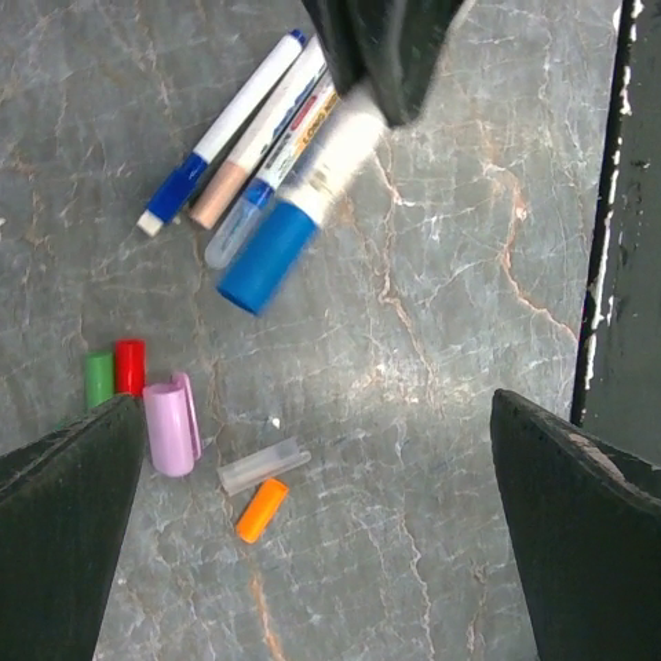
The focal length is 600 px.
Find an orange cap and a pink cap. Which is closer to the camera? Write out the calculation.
Orange cap: at (271, 495), depth ≈ 28.5 cm
Pink cap: at (170, 412), depth ≈ 25.8 cm
Comparison: 25.8 < 28.5
Closer to the camera: pink cap
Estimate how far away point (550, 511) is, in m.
0.110
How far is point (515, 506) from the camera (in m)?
0.129
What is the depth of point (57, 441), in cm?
10.9
